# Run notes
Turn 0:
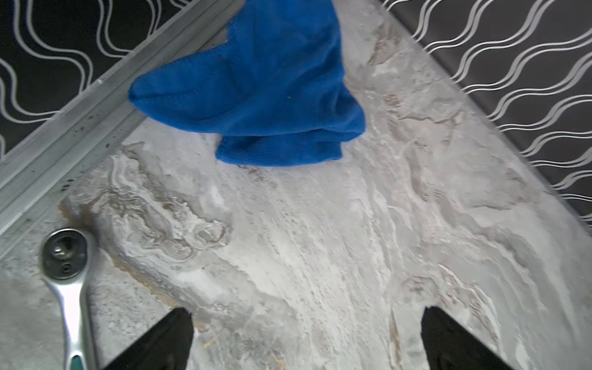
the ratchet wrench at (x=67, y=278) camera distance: 6 in
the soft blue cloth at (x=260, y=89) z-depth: 8 in
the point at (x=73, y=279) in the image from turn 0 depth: 6 in
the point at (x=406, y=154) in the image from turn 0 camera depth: 11 in
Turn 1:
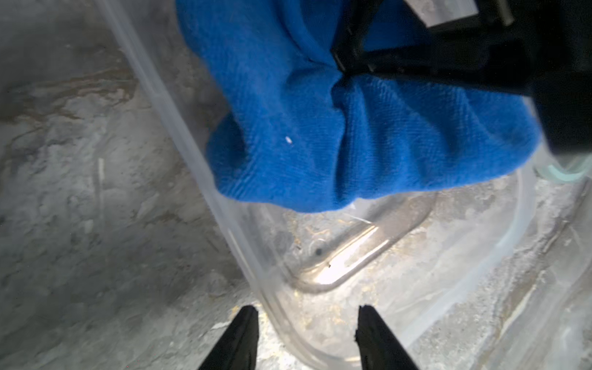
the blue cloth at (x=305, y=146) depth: 4 in
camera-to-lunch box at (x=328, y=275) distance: 6 in
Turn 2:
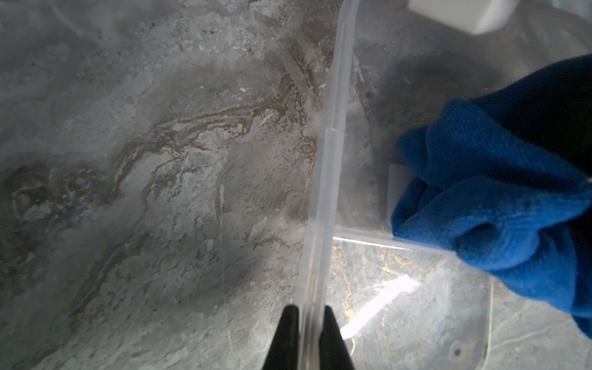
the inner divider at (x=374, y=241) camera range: 6 in
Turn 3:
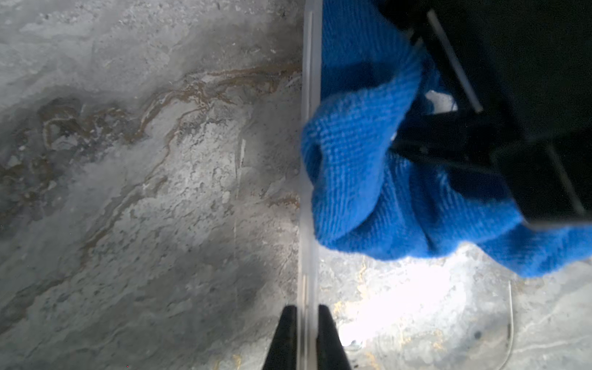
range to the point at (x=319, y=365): 3 in
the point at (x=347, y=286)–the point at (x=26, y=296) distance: 6 in
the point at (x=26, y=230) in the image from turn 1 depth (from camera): 5 in
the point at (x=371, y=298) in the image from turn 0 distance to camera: 9 in
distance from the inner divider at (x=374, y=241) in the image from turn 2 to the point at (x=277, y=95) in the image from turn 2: 4 in
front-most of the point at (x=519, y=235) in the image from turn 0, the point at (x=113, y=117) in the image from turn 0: The point at (x=113, y=117) in the image from turn 0
